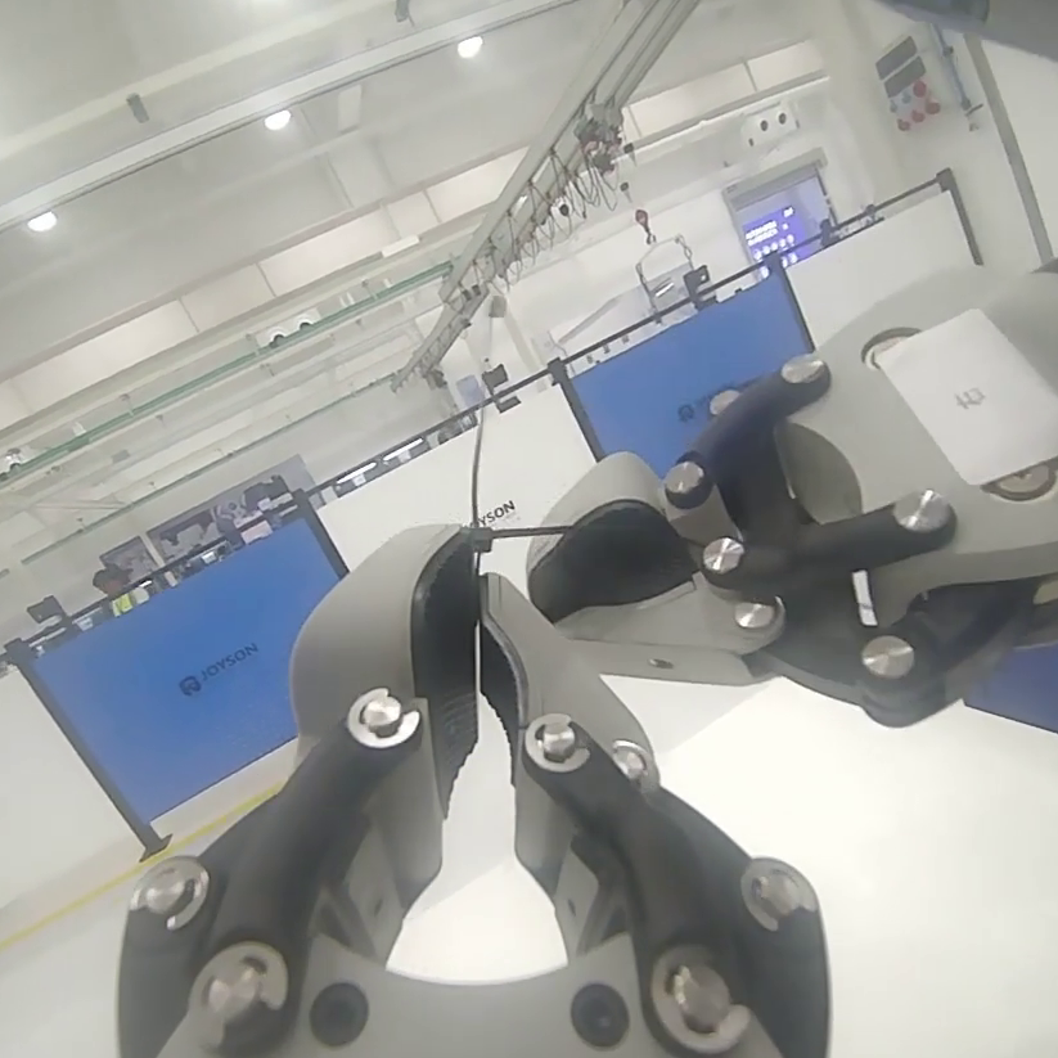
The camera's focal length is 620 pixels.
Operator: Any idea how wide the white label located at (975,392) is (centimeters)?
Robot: ~2.1cm
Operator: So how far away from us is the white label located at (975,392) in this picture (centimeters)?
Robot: ~10.8cm
